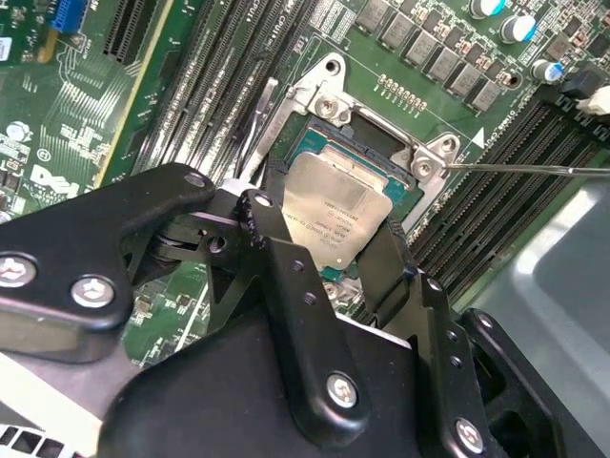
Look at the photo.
distance from camera to the spot at (187, 339)?
around 0.197 m
distance from camera to the spot at (342, 150)?
around 0.145 m
distance from camera to the spot at (15, 368)?
around 0.056 m
distance from camera to the spot at (507, 38)?
around 0.133 m
distance from camera to the spot at (282, 319)?
around 0.074 m
distance from camera to the spot at (328, 142)?
around 0.144 m
What's the depth to the spot at (395, 32)?
around 0.131 m
